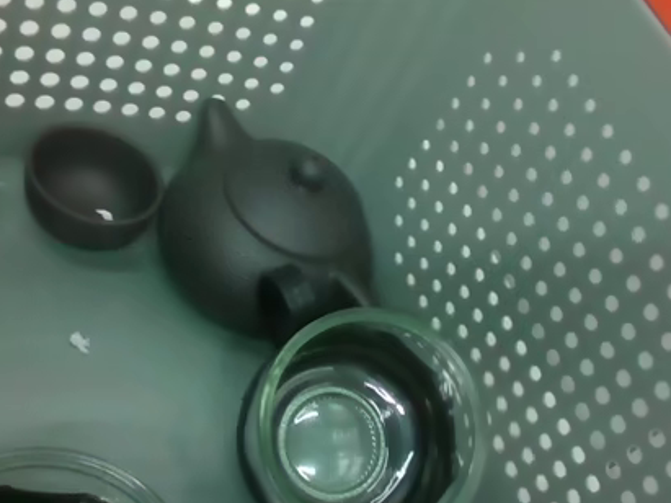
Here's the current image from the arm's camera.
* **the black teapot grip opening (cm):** 8
